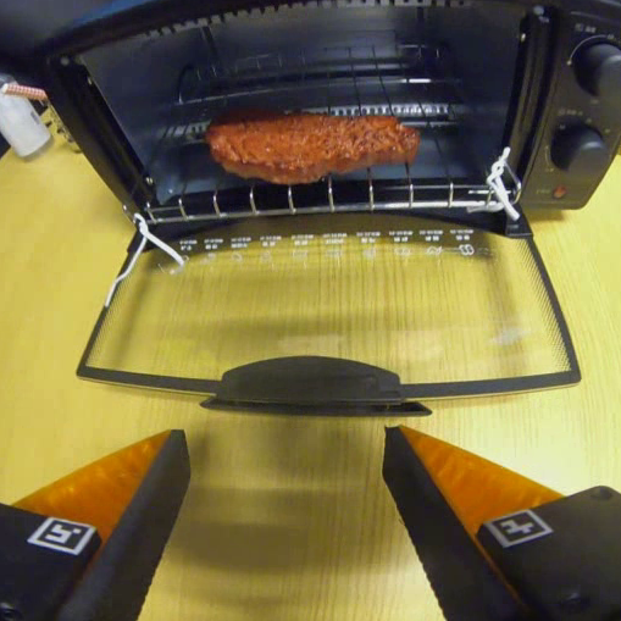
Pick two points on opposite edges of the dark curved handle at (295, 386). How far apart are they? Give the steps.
Actual size ≈ 10.7 cm
Edge pixels: (215, 386), (402, 386)
Apparent size = 402 - 215 = 187 px
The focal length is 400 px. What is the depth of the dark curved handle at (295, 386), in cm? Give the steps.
Distance = focal length · actual size / apparent size = 400 · 10.7 / 187 = 22.9 cm
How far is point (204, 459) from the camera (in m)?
0.219
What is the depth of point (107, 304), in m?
0.296
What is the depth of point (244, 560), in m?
0.175
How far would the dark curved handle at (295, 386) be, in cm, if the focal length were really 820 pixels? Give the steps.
Distance = focal length · actual size / apparent size = 820 · 10.7 / 187 = 46.9 cm
